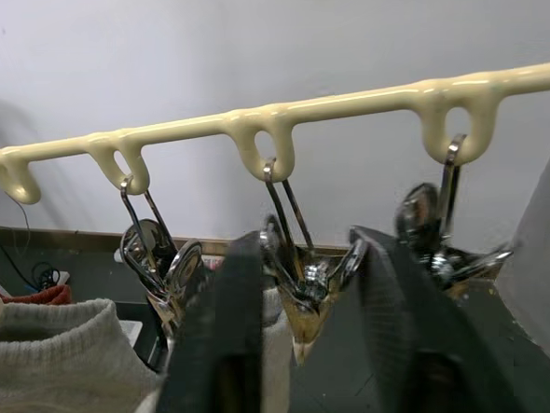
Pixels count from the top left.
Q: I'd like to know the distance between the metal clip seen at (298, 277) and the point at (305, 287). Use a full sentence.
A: The segment joining the metal clip seen at (298, 277) and the point at (305, 287) has a length of 0.4cm.
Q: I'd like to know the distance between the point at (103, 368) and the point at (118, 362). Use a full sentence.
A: The segment joining the point at (103, 368) and the point at (118, 362) has a length of 0.9cm.
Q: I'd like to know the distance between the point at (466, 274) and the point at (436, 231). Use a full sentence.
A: The segment joining the point at (466, 274) and the point at (436, 231) has a length of 1.3cm.
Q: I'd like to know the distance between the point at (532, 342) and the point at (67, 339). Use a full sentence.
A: The segment joining the point at (532, 342) and the point at (67, 339) has a length of 107.3cm.
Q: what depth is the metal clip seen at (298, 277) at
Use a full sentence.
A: The metal clip seen at (298, 277) appears at a camera distance of 10.2cm.
